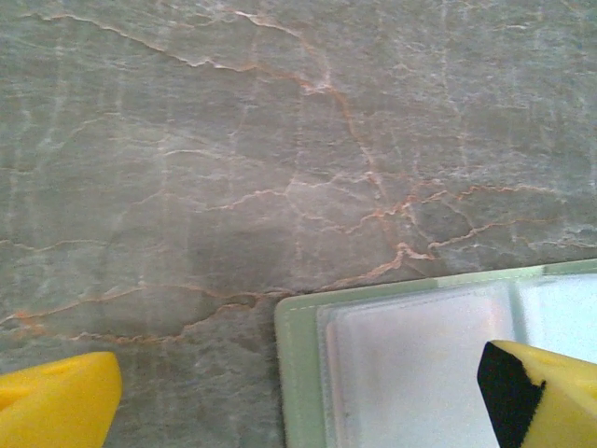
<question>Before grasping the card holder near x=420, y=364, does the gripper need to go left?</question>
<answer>no</answer>
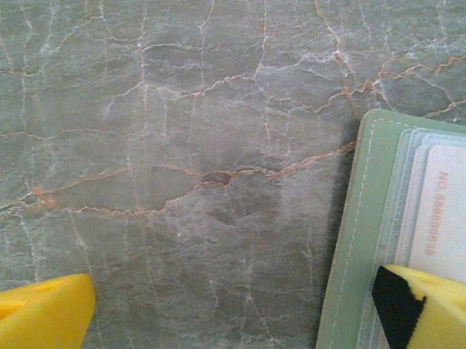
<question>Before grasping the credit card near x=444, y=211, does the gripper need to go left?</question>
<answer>no</answer>
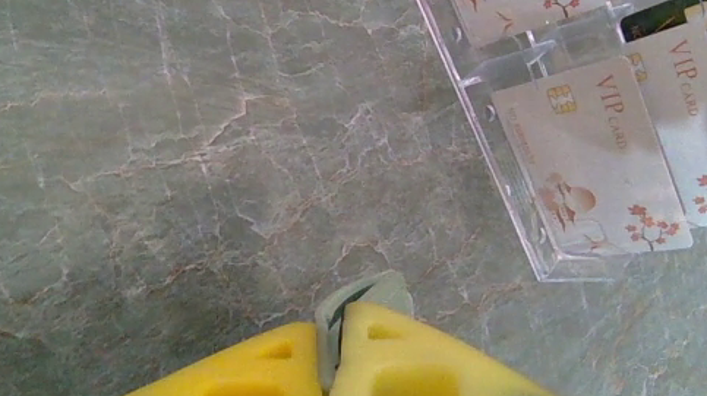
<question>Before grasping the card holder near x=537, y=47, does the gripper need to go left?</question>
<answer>no</answer>
